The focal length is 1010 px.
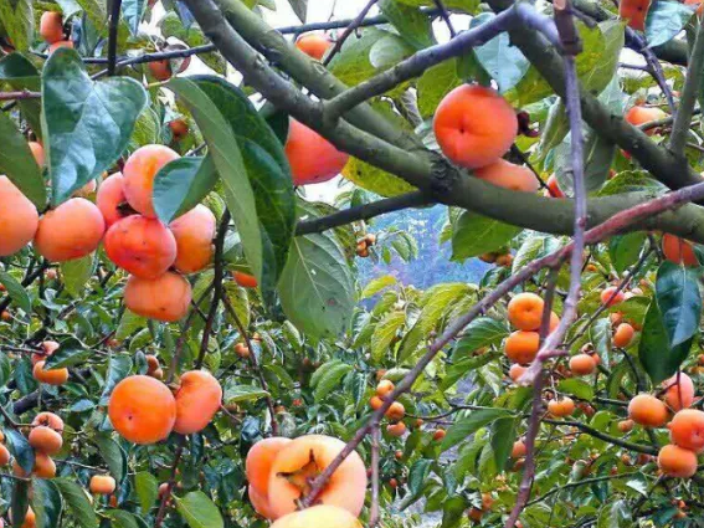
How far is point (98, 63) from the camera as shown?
4.87ft

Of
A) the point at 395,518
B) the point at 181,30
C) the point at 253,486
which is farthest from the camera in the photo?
the point at 395,518

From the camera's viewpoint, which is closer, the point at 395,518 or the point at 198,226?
the point at 198,226

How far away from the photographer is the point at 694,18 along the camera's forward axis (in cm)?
161

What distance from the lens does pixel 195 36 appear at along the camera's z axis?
2.13 meters

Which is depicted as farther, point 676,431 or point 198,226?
point 676,431

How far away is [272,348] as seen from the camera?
17.6 feet

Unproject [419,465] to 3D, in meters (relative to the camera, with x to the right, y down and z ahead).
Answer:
(0.37, 1.11, 5.62)

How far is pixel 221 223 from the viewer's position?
1.16 meters

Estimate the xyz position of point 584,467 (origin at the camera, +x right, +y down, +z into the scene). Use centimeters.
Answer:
(109, 96, 485)

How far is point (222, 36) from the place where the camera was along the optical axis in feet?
3.10

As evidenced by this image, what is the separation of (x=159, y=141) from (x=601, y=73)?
84cm

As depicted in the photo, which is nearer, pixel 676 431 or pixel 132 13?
pixel 132 13

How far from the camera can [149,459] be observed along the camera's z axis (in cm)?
536

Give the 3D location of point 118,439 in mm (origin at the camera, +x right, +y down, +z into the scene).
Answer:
(-939, 703, 4003)

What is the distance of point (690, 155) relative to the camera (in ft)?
7.51

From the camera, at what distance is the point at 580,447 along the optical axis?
4405mm

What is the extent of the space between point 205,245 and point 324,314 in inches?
6.9

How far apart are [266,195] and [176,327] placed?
164 cm

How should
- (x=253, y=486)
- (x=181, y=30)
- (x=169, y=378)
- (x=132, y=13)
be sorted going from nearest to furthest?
(x=253, y=486) → (x=169, y=378) → (x=132, y=13) → (x=181, y=30)

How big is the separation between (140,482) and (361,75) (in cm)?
190

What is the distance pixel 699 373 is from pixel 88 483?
103 inches

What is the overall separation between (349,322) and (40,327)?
11.5 ft
